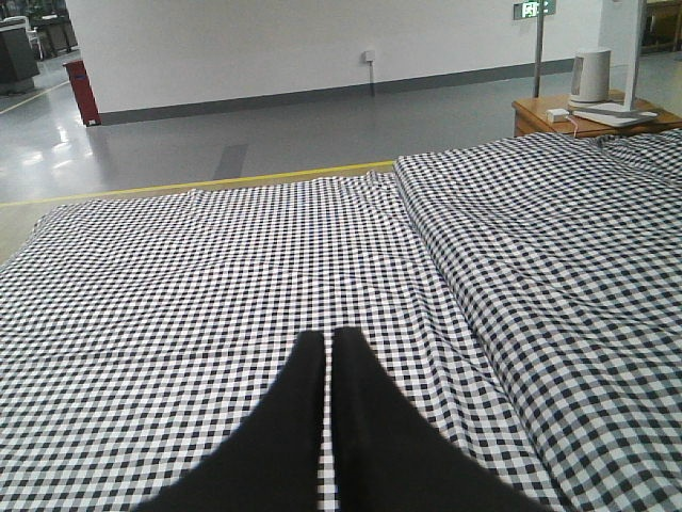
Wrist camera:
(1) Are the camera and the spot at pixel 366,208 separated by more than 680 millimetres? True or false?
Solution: true
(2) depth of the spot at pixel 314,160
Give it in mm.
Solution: approximately 3260 millimetres
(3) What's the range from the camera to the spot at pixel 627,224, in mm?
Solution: approximately 913 millimetres
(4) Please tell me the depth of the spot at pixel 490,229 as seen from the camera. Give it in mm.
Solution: approximately 988 millimetres
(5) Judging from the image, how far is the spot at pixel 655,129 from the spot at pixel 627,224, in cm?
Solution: approximately 92.2 centimetres
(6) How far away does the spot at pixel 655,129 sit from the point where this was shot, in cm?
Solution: approximately 163.3 centimetres
